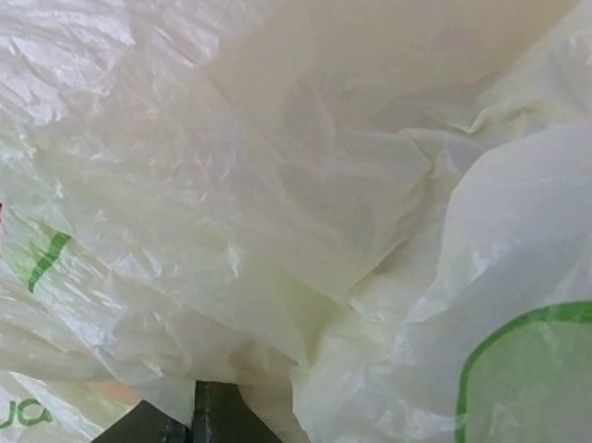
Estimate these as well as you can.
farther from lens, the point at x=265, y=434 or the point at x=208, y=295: the point at x=208, y=295
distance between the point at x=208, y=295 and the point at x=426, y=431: 46 millimetres
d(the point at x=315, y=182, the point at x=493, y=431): 55 millimetres
